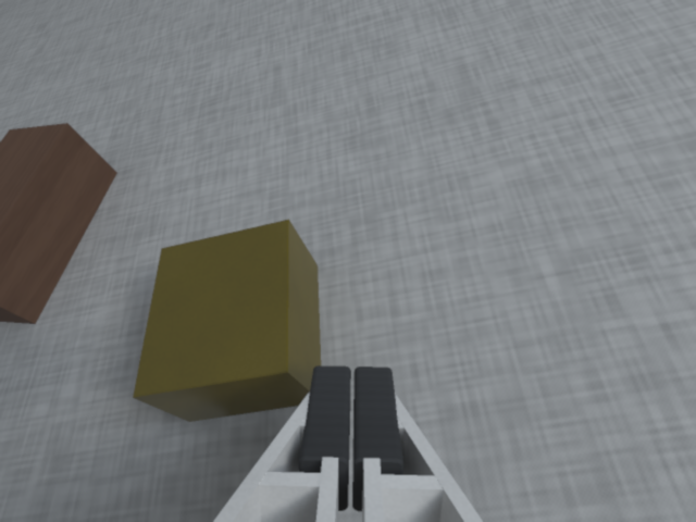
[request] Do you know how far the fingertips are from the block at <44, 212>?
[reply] Approx. 18.3 centimeters
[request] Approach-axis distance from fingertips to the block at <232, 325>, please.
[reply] Approx. 2.5 centimeters
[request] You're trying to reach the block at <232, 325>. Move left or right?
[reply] Left
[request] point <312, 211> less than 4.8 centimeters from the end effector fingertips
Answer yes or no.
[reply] No
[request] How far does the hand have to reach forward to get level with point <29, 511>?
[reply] Approx. 1.9 centimeters
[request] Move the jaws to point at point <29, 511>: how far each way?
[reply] Left 11.6 centimeters, down 6.8 centimeters
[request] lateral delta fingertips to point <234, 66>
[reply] Left 7.5 centimeters
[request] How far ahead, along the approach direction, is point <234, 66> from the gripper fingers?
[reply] Approx. 20.5 centimeters
